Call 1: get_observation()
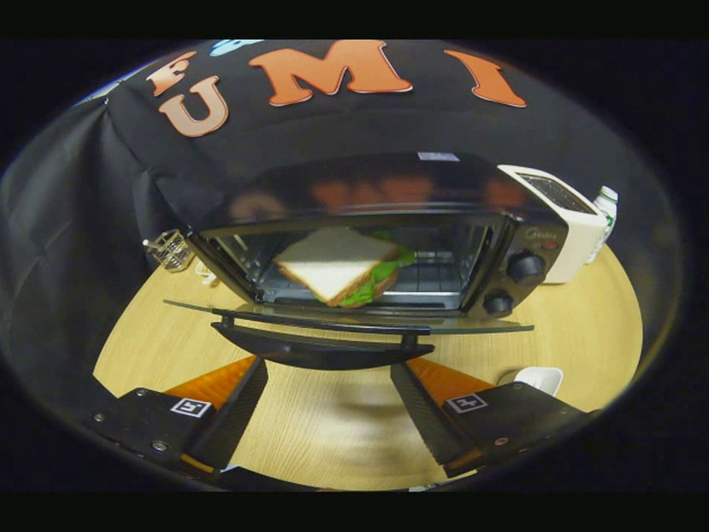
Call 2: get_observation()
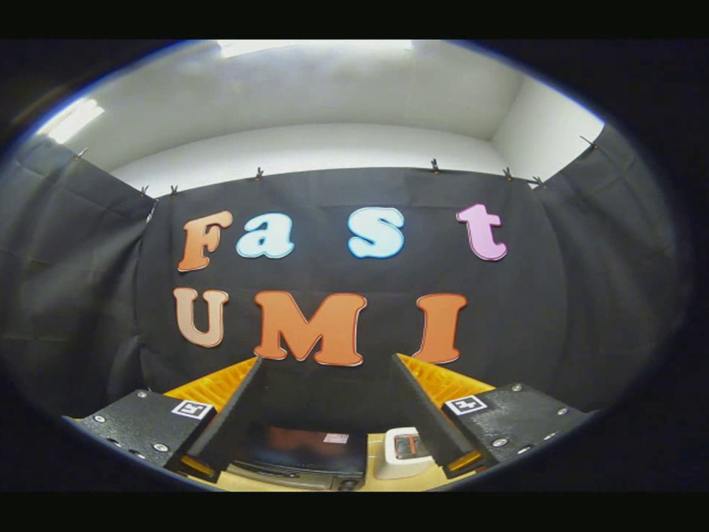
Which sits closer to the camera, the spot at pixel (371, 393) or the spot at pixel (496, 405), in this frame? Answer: the spot at pixel (496, 405)
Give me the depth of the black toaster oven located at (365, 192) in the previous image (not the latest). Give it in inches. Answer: 8.8 in
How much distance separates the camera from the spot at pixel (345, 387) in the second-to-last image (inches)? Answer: 10.8 in
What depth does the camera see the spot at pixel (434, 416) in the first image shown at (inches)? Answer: 2.9 in
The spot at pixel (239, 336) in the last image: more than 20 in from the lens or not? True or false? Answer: true
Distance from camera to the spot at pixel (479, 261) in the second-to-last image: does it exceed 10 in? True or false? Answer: false
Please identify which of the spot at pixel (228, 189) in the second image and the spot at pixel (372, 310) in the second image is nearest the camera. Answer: the spot at pixel (372, 310) in the second image
